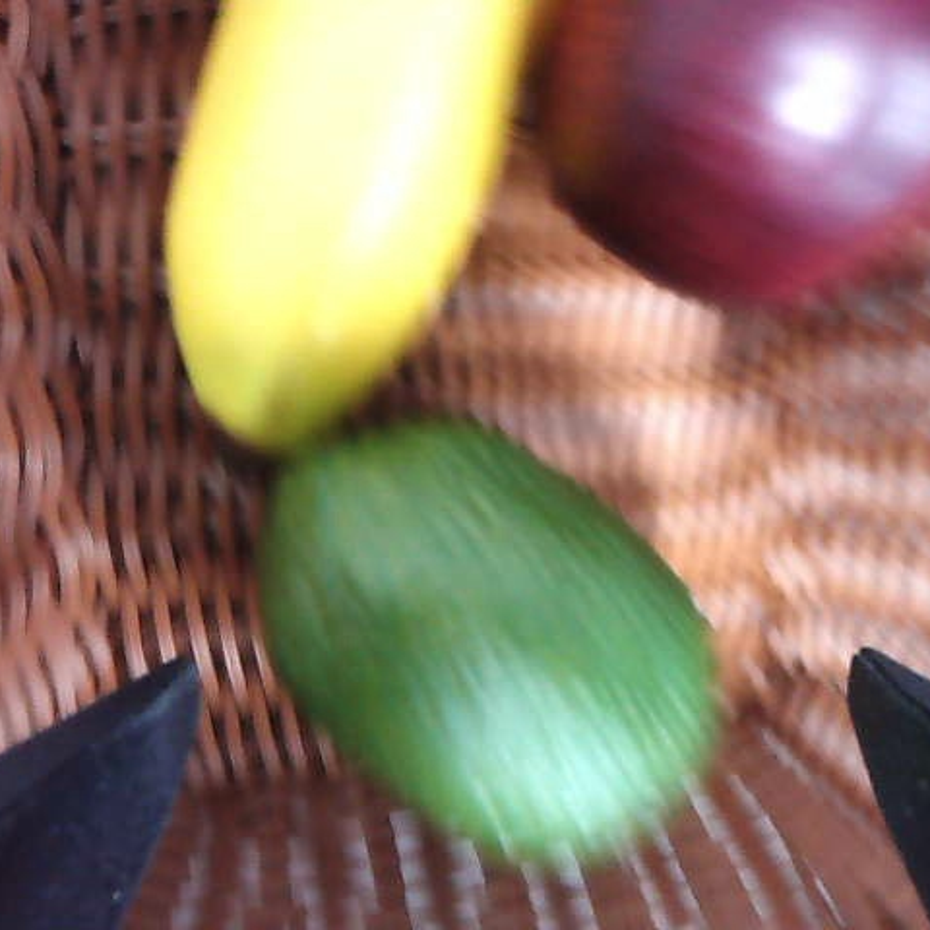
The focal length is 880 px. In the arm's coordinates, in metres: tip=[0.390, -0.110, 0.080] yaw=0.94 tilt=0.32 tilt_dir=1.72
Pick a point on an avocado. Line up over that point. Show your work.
Avocado: at (485, 638)
Where the gripper would land: (535, 677)
Offset right in the picture ≈ -0.008 m
Offset up in the picture ≈ 0.007 m
Picture right, in the arm's axes = (cos(yaw), sin(yaw)) = (cos(0.94), sin(0.94)) = (0.590, 0.808)
Picture up, in the arm's axes = (-sin(yaw), cos(yaw)) = (-0.808, 0.590)
Move = offset right × picture right + offset up × picture up = -0.008 × (0.590, 0.808) + 0.007 × (-0.808, 0.590) = (-0.010, -0.002) m
Target = tip + move = (0.390, -0.110) + (-0.010, -0.002) = (0.380, -0.112) m
Distance to move = √((-0.010)² + (-0.002)²) = 0.010 m
Lined up before moving (within 0.02 m)? 0.010 < 0.02, so yes
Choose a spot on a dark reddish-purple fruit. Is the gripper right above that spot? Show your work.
Dark reddish-purple fruit: at (775, 126)
Where the gripper would land: (535, 677)
Offset right in the picture ≈ 0.029 m
Offset up in the picture ≈ 0.073 m
Picture right, in the arm's axes = (cos(yaw), sin(yaw)) = (cos(0.94), sin(0.94)) = (0.590, 0.808)
Picture up, in the arm's axes = (-sin(yaw), cos(yaw)) = (-0.808, 0.590)
Move = offset right × picture right + offset up × picture up = 0.029 × (0.590, 0.808) + 0.073 × (-0.808, 0.590) = (-0.042, 0.067) m
Target = tip + move = (0.390, -0.110) + (-0.042, 0.067) = (0.348, -0.043) m
Distance to move = √((-0.042)² + 0.067²) = 0.079 m
Lined up (within 0.02 m)? 0.079 ≥ 0.02, so no
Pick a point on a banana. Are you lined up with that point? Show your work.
Banana: at (330, 173)
Where the gripper would land: (535, 677)
Offset right in the picture ≈ -0.025 m
Offset up in the picture ≈ 0.068 m
Picture right, in the arm's axes = (cos(yaw), sin(yaw)) = (cos(0.94), sin(0.94)) = (0.590, 0.808)
Picture up, in the arm's axes = (-sin(yaw), cos(yaw)) = (-0.808, 0.590)
Move = offset right × picture right + offset up × picture up = -0.025 × (0.590, 0.808) + 0.068 × (-0.808, 0.590) = (-0.070, 0.020) m
Target = tip + move = (0.390, -0.110) + (-0.070, 0.020) = (0.320, -0.090) m
Distance to move = √((-0.070)² + 0.020²) = 0.073 m
Lined up (within 0.02 m)? 0.073 ≥ 0.02, so no
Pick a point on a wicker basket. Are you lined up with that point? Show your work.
Wicker basket: at (861, 446)
Where the gripper would land: (535, 677)
Offset right in the picture ≈ 0.072 m
Offset up in the picture ≈ 0.027 m
Picture right, in the arm's axes = (cos(yaw), sin(yaw)) = (cos(0.94), sin(0.94)) = (0.590, 0.808)
Picture up, in the arm's axes = (-sin(yaw), cos(yaw)) = (-0.808, 0.590)
Move = offset right × picture right + offset up × picture up = 0.072 × (0.590, 0.808) + 0.027 × (-0.808, 0.590) = (0.021, 0.074) m
Target = tip + move = (0.390, -0.110) + (0.021, 0.074) = (0.411, -0.036) m
Distance to move = √(0.021² + 0.074²) = 0.077 m
Lined up (within 0.02 m)? 0.077 ≥ 0.02, so no
